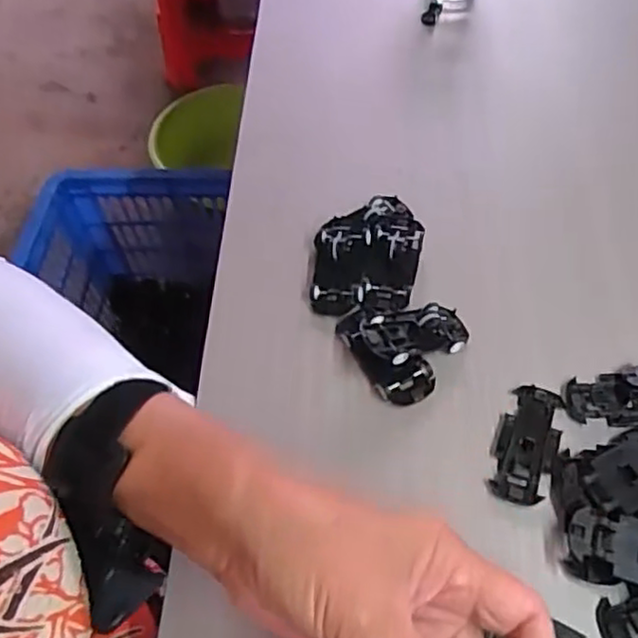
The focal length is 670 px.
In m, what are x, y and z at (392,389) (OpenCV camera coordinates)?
(0.040, 0.038, 0.359)

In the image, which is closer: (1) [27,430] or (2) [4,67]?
(1) [27,430]

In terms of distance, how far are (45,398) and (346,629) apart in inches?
6.50

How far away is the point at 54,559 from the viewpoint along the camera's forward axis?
26.0 cm

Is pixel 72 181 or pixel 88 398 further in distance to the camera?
pixel 72 181

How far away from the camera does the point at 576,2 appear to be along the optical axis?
0.642 m

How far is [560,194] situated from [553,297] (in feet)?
0.462

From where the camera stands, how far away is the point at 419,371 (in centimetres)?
36.0

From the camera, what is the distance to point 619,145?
72.1 centimetres

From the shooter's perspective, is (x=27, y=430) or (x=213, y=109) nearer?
(x=27, y=430)

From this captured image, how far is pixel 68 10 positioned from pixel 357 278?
1.813 m

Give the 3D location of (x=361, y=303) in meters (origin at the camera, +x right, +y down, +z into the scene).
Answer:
(0.025, -0.009, 0.390)

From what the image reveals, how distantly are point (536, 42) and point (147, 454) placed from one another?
1.955 ft

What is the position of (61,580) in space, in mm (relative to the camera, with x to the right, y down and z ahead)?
(-97, 99, 259)

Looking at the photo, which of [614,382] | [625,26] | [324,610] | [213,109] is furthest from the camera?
[213,109]

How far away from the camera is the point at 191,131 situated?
4.474 feet

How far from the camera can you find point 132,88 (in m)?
1.624

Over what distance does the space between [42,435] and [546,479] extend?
0.774 feet

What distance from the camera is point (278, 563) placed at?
22.7cm

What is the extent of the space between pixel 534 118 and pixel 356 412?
505 millimetres

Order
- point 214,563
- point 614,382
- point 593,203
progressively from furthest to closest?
point 593,203
point 614,382
point 214,563

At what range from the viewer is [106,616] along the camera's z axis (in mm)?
293

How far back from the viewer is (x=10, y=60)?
1.758 metres
